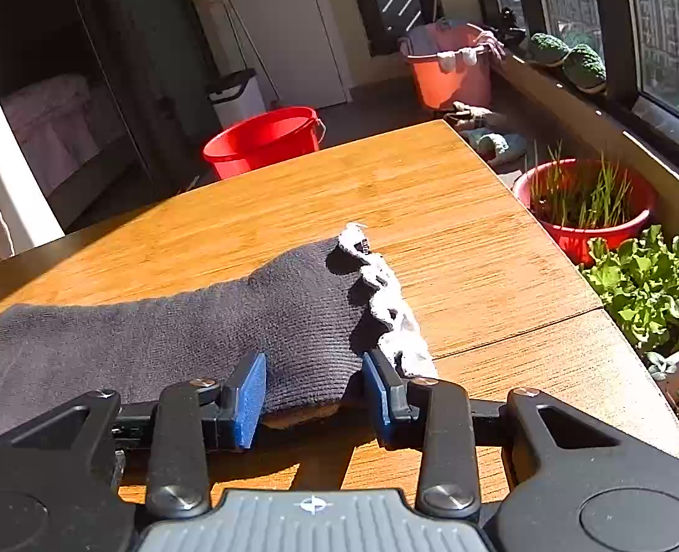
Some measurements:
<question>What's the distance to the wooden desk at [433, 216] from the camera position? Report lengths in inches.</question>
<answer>10.5 in from the camera.</answer>
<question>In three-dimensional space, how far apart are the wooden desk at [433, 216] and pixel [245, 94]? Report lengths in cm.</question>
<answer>That's roughly 188.2 cm.</answer>
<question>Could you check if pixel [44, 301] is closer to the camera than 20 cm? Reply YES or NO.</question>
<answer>NO</answer>
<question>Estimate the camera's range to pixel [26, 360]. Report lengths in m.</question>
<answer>That's 0.224 m.</answer>
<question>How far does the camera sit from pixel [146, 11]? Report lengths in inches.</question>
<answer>About 68.2 in from the camera.</answer>
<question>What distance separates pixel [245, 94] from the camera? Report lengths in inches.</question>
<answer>It's roughly 75.4 in from the lens.</answer>
